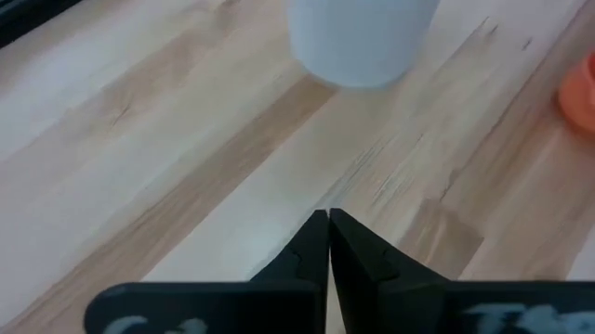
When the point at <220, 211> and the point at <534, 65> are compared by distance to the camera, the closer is the point at <220, 211>.
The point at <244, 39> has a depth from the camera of 0.24 metres.
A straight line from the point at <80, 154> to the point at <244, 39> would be 0.14 metres long.
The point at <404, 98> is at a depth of 0.21 metres.
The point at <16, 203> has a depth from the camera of 0.19 metres.
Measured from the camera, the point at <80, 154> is 0.20 metres away.
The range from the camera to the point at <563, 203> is 0.18 metres.
